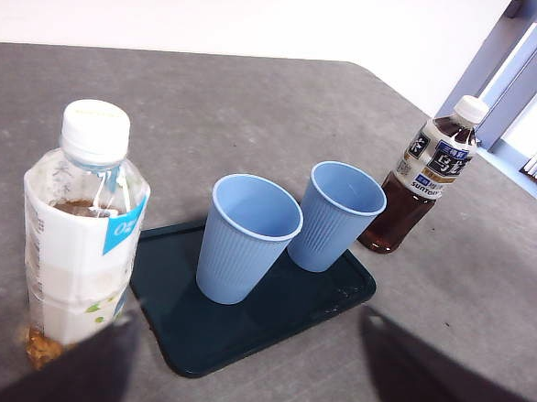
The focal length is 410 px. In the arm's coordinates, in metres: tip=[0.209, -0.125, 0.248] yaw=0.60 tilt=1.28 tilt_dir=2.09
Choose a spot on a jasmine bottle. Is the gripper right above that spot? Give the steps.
Jasmine bottle: at (80, 230)
Where the gripper would land: below the picture
Offset right in the picture ≈ -0.074 m
Offset up in the picture ≈ 0.081 m
Picture right, in the arm's axes = (cos(yaw), sin(yaw)) = (cos(0.60), sin(0.60)) = (0.825, 0.565)
Picture up, in the arm's axes = (-sin(yaw), cos(yaw)) = (-0.565, 0.825)
Move = offset right * picture right + offset up * picture up = -0.074 * (0.825, 0.565) + 0.081 * (-0.565, 0.825) = (-0.107, 0.025) m
Target = tip + move = (0.209, -0.125) + (-0.107, 0.025) = (0.102, -0.100) m
Length of the move = sqrt((-0.107)^2 + 0.025^2) = 0.110 m
Lined up (within 0.02 m)? 0.110 >= 0.02, so no
